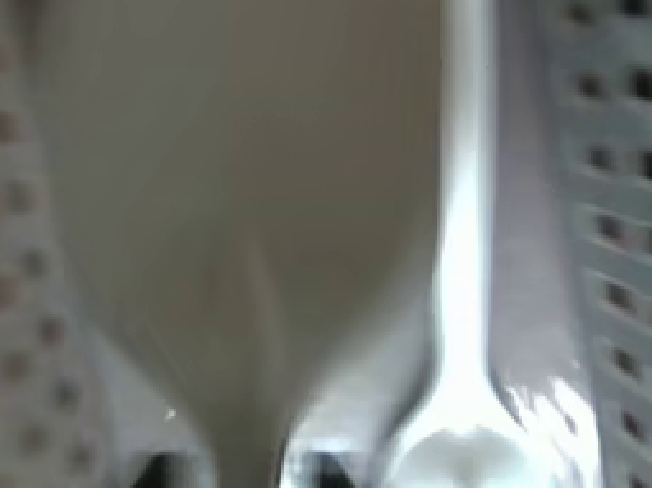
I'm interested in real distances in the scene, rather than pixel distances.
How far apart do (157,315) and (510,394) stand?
3.06 inches

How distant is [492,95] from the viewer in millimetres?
169

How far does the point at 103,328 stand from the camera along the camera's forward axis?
0.553 ft

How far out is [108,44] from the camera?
0.163m

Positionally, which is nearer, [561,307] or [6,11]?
[6,11]

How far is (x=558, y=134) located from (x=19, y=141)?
10.9 centimetres

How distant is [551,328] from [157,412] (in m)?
0.085

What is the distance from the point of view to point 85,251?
0.543ft

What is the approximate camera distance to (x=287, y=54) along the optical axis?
0.166 metres

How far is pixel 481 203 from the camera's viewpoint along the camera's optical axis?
172 mm

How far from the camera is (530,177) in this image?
0.177 metres

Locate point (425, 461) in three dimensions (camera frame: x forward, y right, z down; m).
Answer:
(0.186, 0.021, 0.047)

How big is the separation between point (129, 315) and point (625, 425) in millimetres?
103

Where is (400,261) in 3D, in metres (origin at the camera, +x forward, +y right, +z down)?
(0.169, 0.014, 0.003)

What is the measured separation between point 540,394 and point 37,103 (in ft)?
0.403

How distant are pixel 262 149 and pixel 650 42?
71mm

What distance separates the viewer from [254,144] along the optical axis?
164mm

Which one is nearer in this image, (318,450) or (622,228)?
(622,228)

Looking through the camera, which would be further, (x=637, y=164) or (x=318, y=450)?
(x=318, y=450)

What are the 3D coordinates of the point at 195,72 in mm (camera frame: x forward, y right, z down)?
(161, -26, -34)

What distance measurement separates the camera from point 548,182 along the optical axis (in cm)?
17.8
